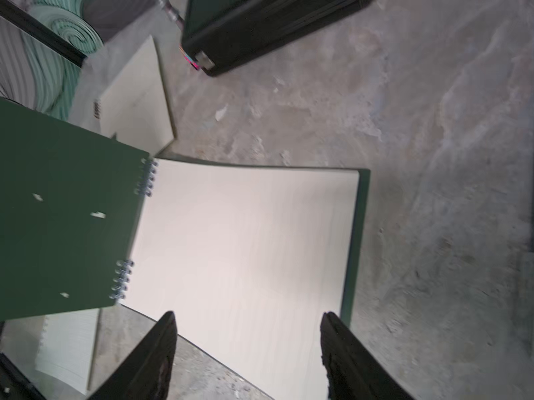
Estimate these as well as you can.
From the fingertips, how would one move along the gripper's axes to arrive at the beige CAMP notebook @ (131,110)? (Unit: meters) Answer in a sentence.
=> The fingertips will meet the beige CAMP notebook @ (131,110) after a gripper-frame move of 0.213 m to the left, 0.037 m up and 0.377 m forward.
how far ahead along the gripper direction is the lined page @ (238,254)
(Unit: meters) Answer in a sentence.
=> For the fingertips to be even with the lined page @ (238,254), the arm must advance 0.118 m.
How far apart sideways are the gripper tips and the lined page @ (238,254), and in what direction? (Unit: meters) Answer in a sentence.
=> I need to move sideways to line up with the lined page @ (238,254), and the move is 0.007 m to the left.
